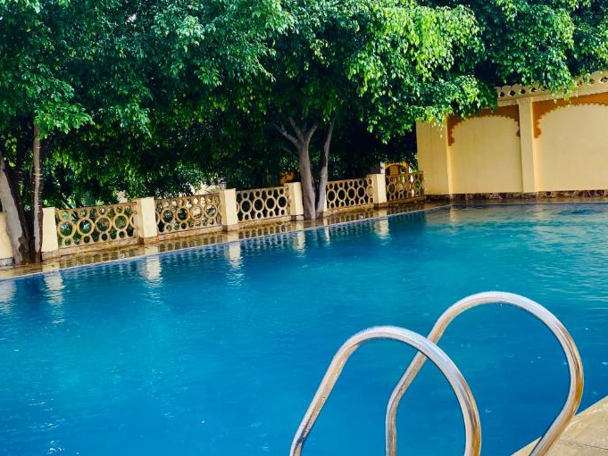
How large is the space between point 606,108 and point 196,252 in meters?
12.4

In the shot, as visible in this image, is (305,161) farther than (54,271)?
Yes

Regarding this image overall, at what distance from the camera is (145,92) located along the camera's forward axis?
12442 mm

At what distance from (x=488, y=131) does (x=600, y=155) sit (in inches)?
132

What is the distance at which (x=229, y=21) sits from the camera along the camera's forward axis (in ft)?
38.5

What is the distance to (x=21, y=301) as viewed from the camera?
973 centimetres

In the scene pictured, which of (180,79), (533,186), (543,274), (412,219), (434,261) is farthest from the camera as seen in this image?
(533,186)

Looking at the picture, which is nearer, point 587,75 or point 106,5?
point 106,5

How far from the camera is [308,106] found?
16630 mm

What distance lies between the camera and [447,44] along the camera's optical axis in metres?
15.1

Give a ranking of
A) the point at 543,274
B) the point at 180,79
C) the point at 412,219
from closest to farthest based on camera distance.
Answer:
the point at 543,274
the point at 180,79
the point at 412,219

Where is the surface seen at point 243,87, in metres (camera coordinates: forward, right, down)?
(15.89, -1.44, -3.33)

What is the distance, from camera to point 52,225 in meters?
14.4

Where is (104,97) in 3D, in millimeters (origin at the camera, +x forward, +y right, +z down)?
(12423, -3751, -2446)

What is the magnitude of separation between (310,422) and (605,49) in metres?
18.2

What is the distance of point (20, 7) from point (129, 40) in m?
2.67

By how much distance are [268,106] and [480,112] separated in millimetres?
7446

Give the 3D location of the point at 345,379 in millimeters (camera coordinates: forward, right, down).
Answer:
(5482, 324, 1221)

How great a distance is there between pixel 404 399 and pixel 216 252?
9286mm

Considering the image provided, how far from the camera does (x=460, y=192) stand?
22.7m

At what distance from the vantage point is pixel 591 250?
10.7 metres

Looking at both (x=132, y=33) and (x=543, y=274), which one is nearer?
(x=543, y=274)

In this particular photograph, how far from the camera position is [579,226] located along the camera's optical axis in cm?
1383
